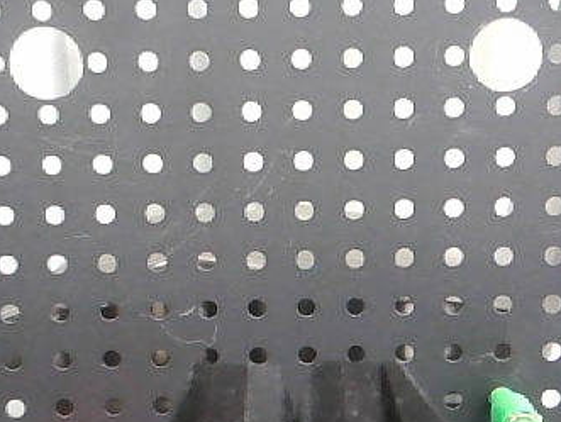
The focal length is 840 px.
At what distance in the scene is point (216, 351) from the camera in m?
0.280

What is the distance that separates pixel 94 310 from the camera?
277 mm

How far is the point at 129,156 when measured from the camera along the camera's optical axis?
10.67 inches

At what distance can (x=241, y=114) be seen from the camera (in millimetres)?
269

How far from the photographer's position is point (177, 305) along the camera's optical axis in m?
0.277

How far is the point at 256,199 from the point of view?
27.2 centimetres

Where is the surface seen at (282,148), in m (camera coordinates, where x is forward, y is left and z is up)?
(0.270, 0.000, 0.020)

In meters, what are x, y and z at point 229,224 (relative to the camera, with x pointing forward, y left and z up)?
(0.273, 0.017, -0.004)

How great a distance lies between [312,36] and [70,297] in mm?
116

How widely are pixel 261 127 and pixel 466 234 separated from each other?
0.075 metres

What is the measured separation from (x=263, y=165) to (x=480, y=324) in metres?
0.088

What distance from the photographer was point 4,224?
0.274m

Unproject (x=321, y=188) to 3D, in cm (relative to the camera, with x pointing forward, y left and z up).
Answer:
(27.1, -1.3, 0.7)

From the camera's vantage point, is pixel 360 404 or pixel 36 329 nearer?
pixel 360 404

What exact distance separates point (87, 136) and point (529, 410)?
165 millimetres

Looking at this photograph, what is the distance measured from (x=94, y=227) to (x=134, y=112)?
0.131 ft

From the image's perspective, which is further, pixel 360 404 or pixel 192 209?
pixel 192 209

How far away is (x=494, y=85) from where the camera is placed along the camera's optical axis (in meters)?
0.268

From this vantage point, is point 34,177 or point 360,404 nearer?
point 360,404

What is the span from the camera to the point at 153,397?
11.03 inches
